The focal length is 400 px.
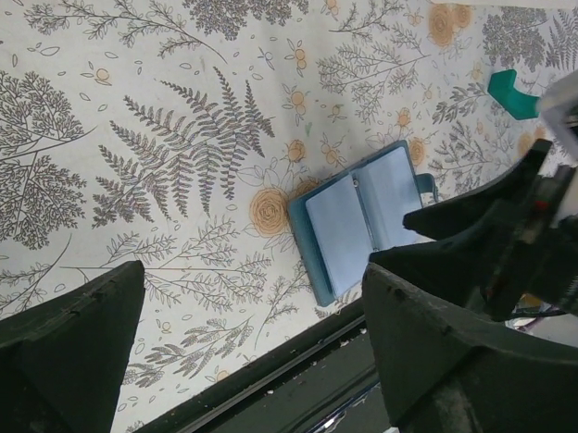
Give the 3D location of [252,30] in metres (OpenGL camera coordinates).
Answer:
(-0.029, 0.146, -0.310)

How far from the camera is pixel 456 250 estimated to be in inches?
9.81

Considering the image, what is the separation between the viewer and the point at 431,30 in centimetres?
43.1

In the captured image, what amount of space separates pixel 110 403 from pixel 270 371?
0.24 m

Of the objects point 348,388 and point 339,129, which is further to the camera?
point 348,388

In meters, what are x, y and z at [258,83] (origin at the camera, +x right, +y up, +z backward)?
(-0.024, 0.106, -0.316)

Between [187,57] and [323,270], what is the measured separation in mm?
206

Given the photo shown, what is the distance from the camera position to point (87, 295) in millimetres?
101

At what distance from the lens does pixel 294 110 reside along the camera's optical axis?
1.105ft

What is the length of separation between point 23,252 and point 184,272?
0.11 m

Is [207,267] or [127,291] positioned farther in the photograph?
[207,267]

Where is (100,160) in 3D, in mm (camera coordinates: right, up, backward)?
(-123, 37, -251)

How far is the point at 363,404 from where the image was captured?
0.40 meters

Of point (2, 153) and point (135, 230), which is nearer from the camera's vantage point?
point (2, 153)

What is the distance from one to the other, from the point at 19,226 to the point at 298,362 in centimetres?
24.9

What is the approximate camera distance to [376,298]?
0.13m

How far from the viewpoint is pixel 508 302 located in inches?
9.95

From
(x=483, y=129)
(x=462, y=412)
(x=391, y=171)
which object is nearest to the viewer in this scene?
(x=462, y=412)

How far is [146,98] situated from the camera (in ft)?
0.88

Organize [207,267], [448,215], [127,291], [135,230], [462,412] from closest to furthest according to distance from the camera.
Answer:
[462,412]
[127,291]
[135,230]
[207,267]
[448,215]

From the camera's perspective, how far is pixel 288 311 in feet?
1.14

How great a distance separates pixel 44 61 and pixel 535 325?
2.156 ft

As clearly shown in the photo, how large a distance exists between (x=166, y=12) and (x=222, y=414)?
0.31 metres
